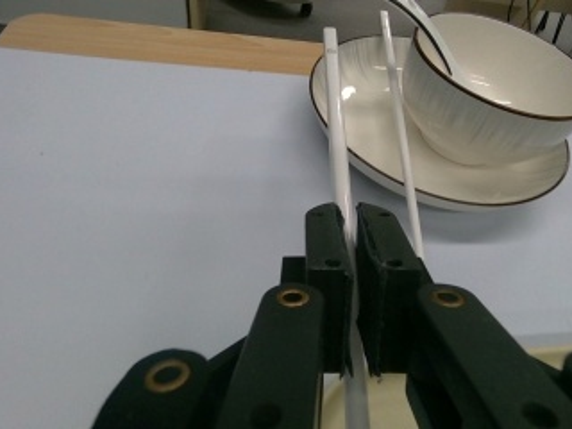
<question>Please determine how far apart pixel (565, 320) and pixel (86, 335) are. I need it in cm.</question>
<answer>23.9 cm</answer>
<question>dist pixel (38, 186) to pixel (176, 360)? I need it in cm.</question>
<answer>19.8 cm</answer>
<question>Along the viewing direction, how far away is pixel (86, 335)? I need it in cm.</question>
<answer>17.0 cm</answer>
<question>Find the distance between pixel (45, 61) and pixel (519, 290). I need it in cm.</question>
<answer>34.7 cm</answer>
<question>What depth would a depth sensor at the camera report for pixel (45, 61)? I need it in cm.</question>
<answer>28.6 cm</answer>
